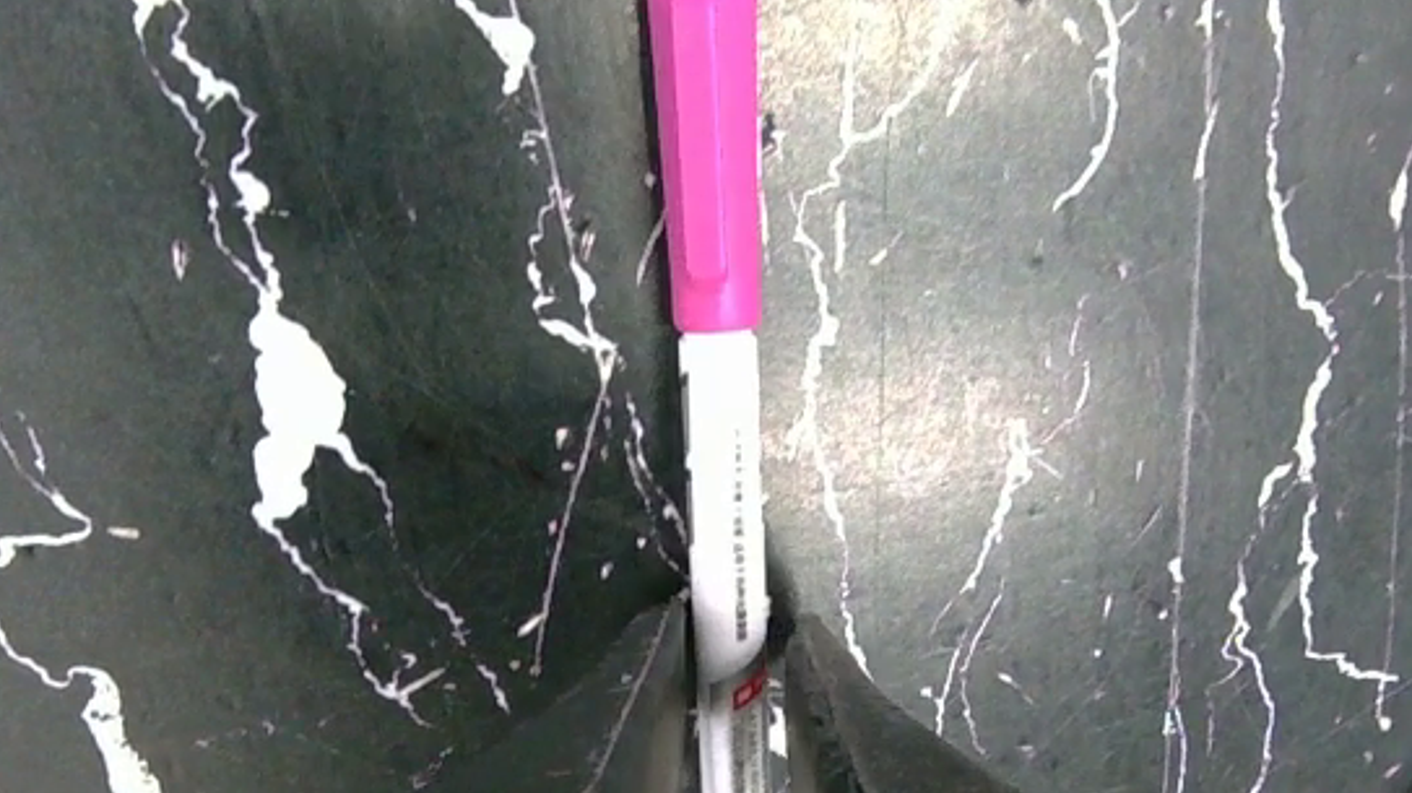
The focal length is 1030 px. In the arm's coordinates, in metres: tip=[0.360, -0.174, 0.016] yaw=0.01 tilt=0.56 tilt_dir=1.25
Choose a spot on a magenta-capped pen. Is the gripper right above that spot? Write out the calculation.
Magenta-capped pen: at (700, 11)
Where the gripper would land: (731, 627)
Error right in the picture ≈ -0.006 m
Error up in the picture ≈ 0.080 m
Picture right, in the arm's axes = (cos(yaw), sin(yaw)) = (cos(0.01), sin(0.01)) = (1.000, 0.010)
Picture up, in the arm's axes = (-sin(yaw), cos(yaw)) = (-0.010, 1.000)
Move = error right × picture right + error up × picture up = -0.006 × (1.000, 0.010) + 0.080 × (-0.010, 1.000) = (-0.007, 0.080) m
Target = tip + move = (0.360, -0.174) + (-0.007, 0.080) = (0.353, -0.094) m
Length of the move = √((-0.007)² + 0.080²) = 0.080 m
Lined up (within 0.02 m)? 0.080 ≥ 0.02, so no
